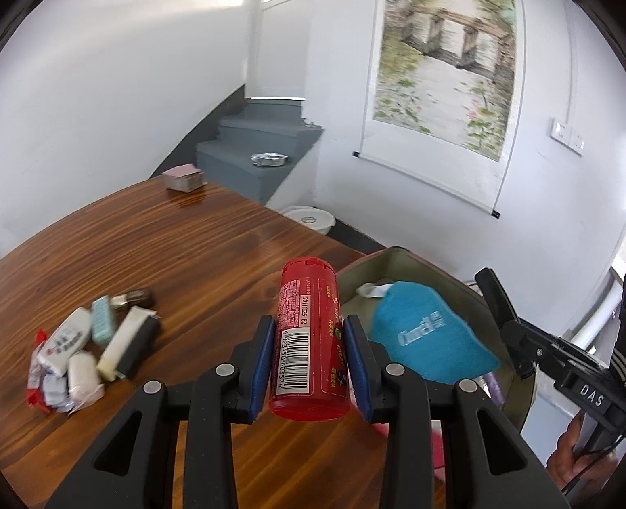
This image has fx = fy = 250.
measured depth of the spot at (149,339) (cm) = 21.3
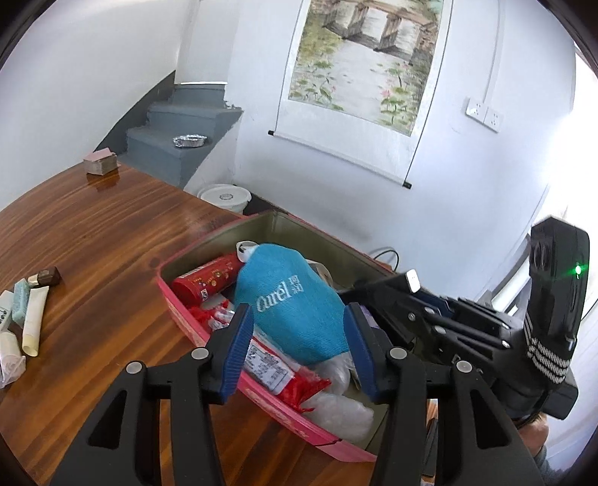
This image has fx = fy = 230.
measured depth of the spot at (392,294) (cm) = 15.9
